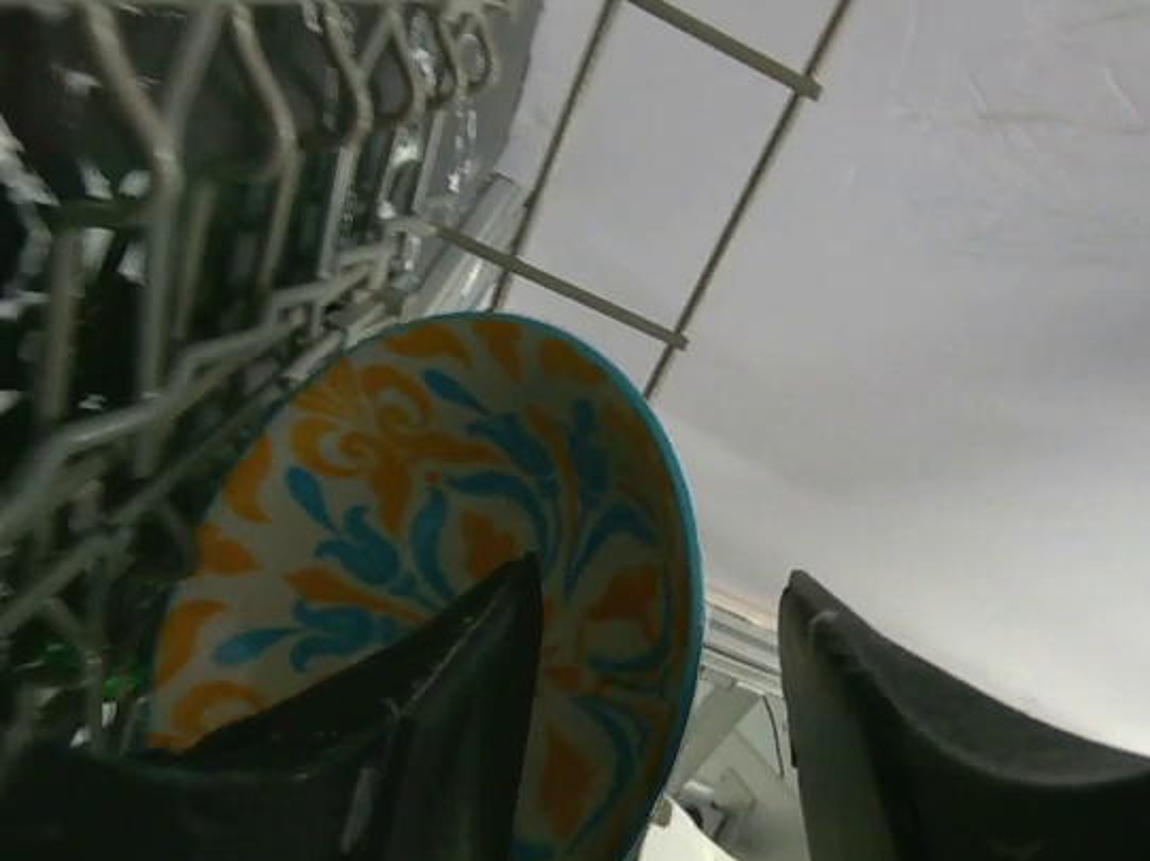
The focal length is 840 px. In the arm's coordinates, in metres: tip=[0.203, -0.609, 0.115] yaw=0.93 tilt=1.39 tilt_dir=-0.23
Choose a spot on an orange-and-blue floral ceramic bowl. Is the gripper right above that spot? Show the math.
Orange-and-blue floral ceramic bowl: pixel (464, 443)
Spot straight below the gripper: (585, 542)
Error right in the image ≈ 0.002 m
Error up in the image ≈ -0.013 m (measured in the arm's xy plane; from this camera angle, the point appears above the landing spot)
Image right, in the arm's axes = (cos(yaw), sin(yaw)) = (cos(0.93), sin(0.93)) = (0.598, 0.802)
Image up, in the arm's axes = (-sin(yaw), cos(yaw)) = (-0.802, 0.598)
Move = error right × image right + error up × image up = 0.002 × (0.598, 0.802) + (-0.013) × (-0.802, 0.598) = (0.012, -0.006) m
Goal = tip + move = (0.203, -0.609) + (0.012, -0.006) = (0.215, -0.615) m
Distance to move = √(0.012² + (-0.006)²) = 0.013 m
Lined up (within 0.02 m)? 0.013 < 0.02, so yes
